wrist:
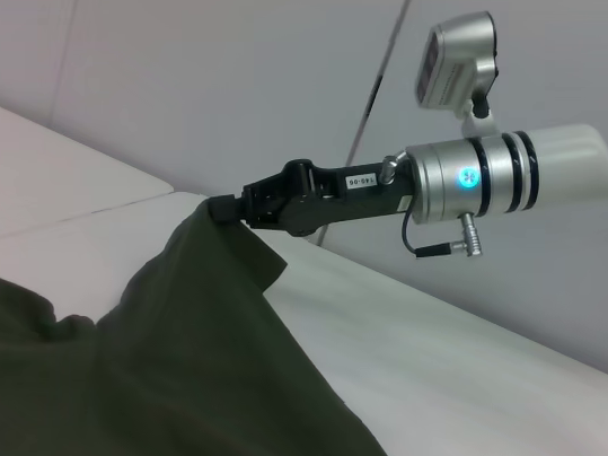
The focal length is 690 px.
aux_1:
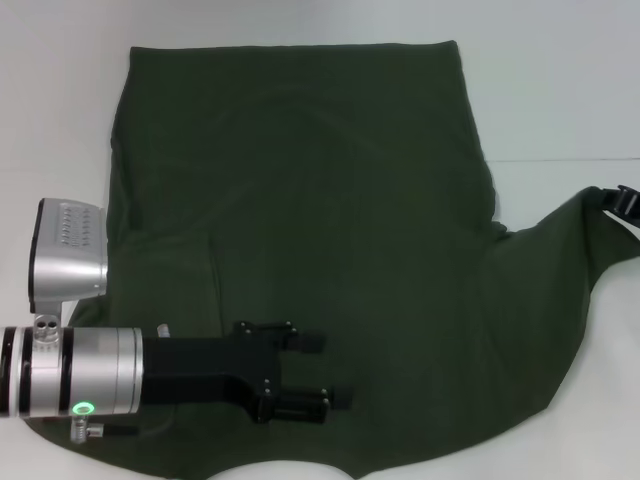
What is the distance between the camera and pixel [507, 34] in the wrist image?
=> 69.4 centimetres
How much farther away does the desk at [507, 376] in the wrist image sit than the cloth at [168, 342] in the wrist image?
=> 18.5 centimetres
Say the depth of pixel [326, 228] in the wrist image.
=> 80.2 centimetres
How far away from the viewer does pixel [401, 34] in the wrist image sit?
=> 72.6 centimetres
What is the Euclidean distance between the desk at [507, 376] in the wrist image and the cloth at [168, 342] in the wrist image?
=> 33.6 centimetres
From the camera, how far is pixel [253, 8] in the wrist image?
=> 77.1 centimetres
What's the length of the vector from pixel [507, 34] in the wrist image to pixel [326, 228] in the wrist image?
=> 28.4 centimetres
